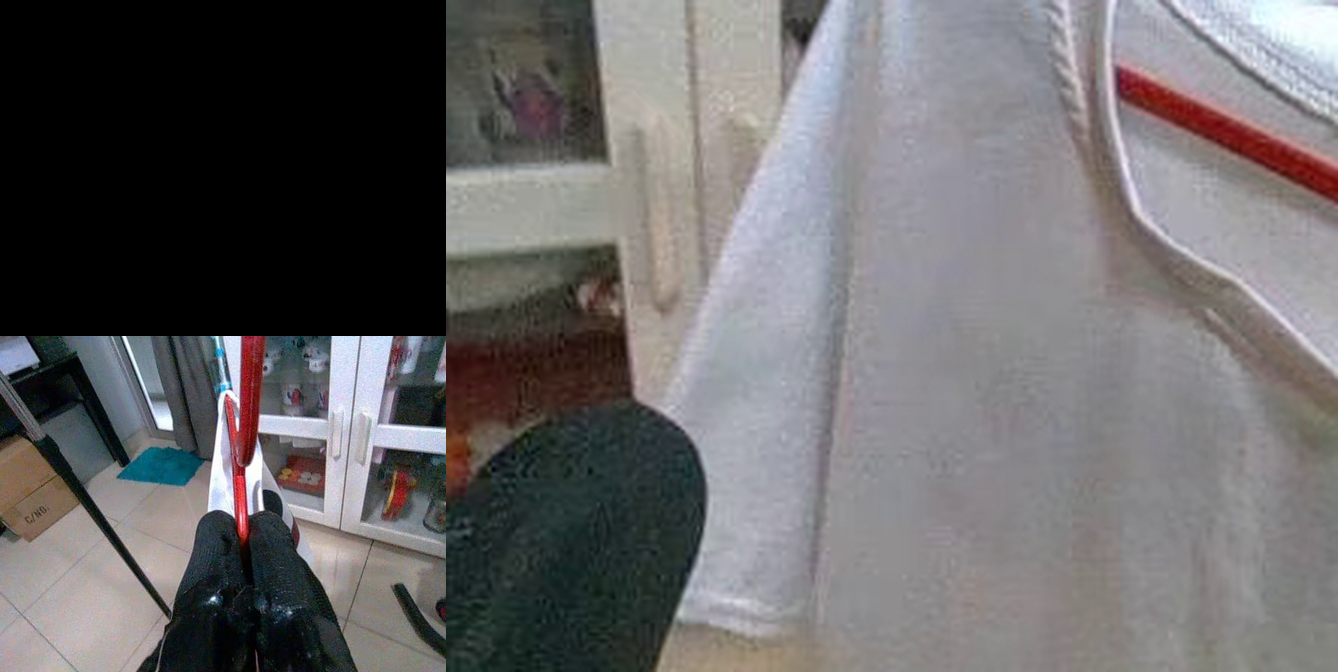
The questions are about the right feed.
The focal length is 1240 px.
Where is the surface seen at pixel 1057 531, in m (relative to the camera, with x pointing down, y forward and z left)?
(0.064, 0.397, -0.055)

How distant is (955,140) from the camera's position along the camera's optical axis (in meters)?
0.358

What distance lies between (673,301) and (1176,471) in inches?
24.08

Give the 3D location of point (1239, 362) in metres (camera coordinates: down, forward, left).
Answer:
(0.007, 0.310, -0.089)

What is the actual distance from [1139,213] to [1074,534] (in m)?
0.120

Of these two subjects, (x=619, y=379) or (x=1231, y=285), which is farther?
(x=619, y=379)

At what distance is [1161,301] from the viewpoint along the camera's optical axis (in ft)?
1.081

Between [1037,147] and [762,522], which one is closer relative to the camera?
[1037,147]

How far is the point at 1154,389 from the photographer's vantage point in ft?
1.132

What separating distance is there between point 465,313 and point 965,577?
62.6 cm

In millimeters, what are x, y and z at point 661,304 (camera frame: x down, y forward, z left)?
(-22, 910, 165)

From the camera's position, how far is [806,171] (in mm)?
398

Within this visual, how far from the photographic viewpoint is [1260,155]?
294 mm

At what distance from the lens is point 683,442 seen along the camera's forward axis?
101 mm

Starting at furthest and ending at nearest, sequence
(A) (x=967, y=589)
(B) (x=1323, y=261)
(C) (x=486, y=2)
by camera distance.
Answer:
(C) (x=486, y=2)
(A) (x=967, y=589)
(B) (x=1323, y=261)

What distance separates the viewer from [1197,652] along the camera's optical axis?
0.376 m

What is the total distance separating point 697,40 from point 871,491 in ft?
1.554

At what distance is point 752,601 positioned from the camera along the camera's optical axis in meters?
0.475

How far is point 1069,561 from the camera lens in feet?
1.308

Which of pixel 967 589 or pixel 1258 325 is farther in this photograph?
pixel 967 589

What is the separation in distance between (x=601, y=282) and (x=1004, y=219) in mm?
622

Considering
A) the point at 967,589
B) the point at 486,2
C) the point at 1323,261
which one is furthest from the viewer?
the point at 486,2

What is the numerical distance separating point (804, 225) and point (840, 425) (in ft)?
0.236
